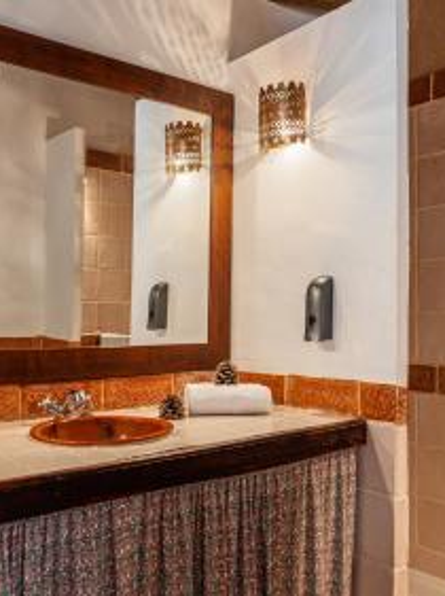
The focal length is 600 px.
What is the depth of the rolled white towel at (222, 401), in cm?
177.1
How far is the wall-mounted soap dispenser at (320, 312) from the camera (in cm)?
181.7
